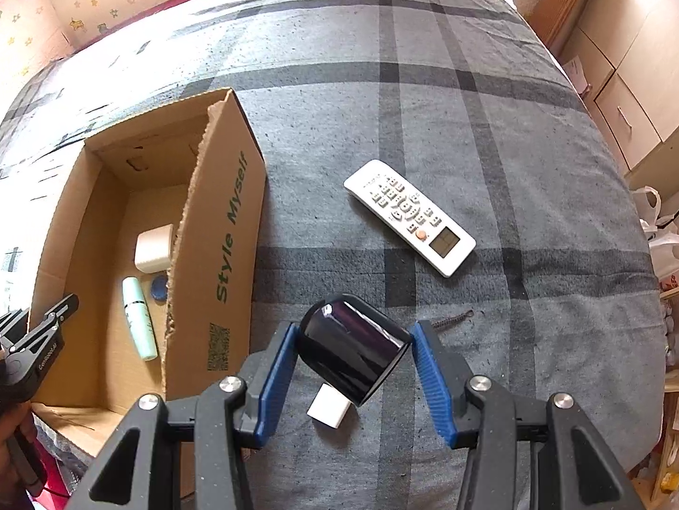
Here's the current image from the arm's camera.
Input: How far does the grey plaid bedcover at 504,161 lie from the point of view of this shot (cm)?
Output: 30.1
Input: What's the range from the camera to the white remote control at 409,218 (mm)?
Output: 262
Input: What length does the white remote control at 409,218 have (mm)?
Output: 135
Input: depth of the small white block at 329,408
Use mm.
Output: 201
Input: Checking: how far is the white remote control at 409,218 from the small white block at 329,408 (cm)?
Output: 17.6
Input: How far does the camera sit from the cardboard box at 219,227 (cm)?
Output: 19.1
